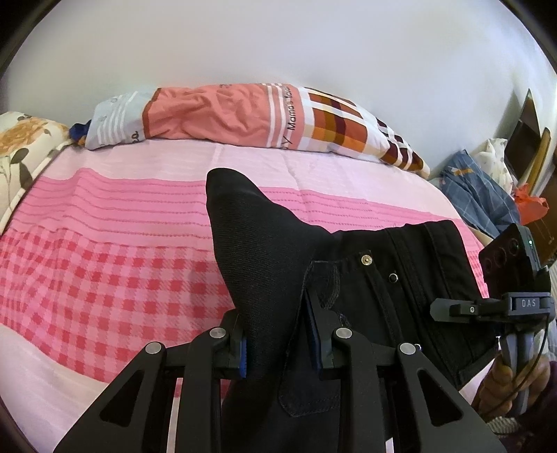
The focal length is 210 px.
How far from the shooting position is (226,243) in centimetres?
10.0

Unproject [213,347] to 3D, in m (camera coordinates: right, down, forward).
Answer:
(-0.025, 0.042, 0.070)

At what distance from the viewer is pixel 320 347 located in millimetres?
73

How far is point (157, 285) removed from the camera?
0.203 m

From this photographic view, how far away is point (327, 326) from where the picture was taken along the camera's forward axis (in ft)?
0.274

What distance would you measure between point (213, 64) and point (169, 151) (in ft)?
0.921

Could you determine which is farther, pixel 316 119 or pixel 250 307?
pixel 316 119

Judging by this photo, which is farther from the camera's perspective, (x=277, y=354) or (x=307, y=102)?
(x=307, y=102)

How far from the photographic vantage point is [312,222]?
0.333 metres

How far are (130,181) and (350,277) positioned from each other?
359mm

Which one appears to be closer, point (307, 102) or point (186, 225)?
point (186, 225)

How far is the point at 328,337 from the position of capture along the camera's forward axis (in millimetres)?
77

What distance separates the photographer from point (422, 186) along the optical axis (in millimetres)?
604

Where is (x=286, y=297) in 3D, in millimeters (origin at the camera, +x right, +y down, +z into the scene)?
(4, 31, 104)

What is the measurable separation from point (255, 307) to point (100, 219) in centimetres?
28.7

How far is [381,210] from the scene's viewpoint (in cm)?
41.9

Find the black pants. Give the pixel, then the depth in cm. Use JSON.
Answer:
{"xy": [265, 251], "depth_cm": 10.2}

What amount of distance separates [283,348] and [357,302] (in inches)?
3.06
